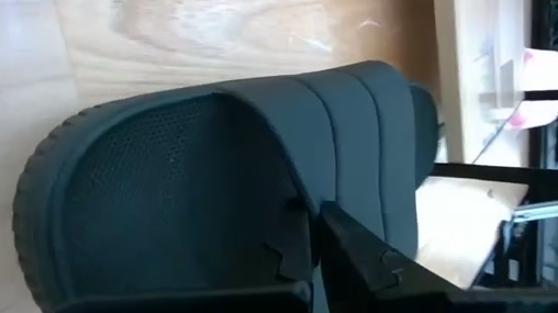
Prompt: How far off is point (486, 138) from whoever took this picture?
(1) 25.3 centimeters (2) 15.0 centimeters
Response: 1

Prompt: How far off is point (258, 65) from whoever took this picture?
(1) 8.5 centimeters (2) 16.4 centimeters
Response: 2

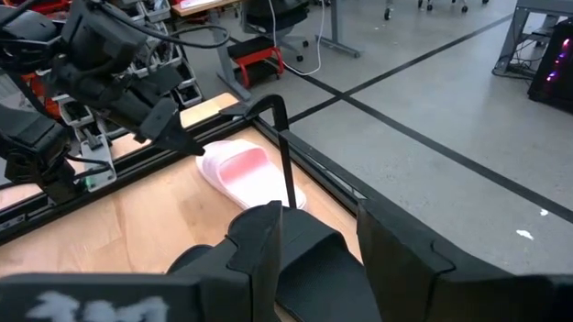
Prompt: How far off is point (450, 102) from whoever took this picture?
(1) 102.0 centimeters (2) 24.8 centimeters (3) 50.3 centimeters (4) 206.8 centimeters
Response: 4

Prompt: How far off is point (391, 34) from whoever took this picture?
(1) 314.6 centimeters (2) 141.4 centimeters (3) 94.7 centimeters (4) 210.9 centimeters
Response: 1

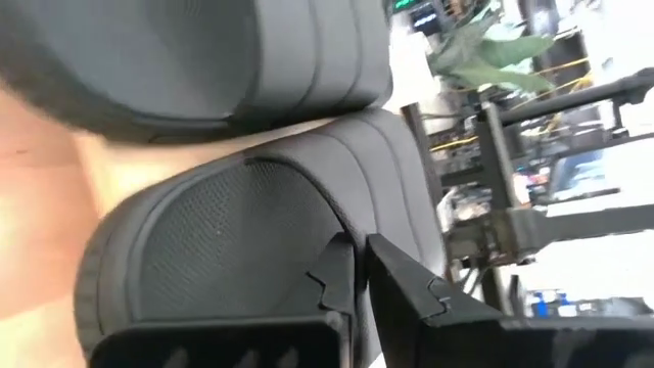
Prompt: How far off is point (311, 53) from whoever took this picture?
(1) 6.3 centimeters (2) 1.7 centimeters (3) 3.3 centimeters (4) 12.3 centimeters
Response: 4

Prompt: How far off is point (262, 255) from whoever took this picture?
(1) 5.4 centimeters (2) 10.7 centimeters
Response: 2

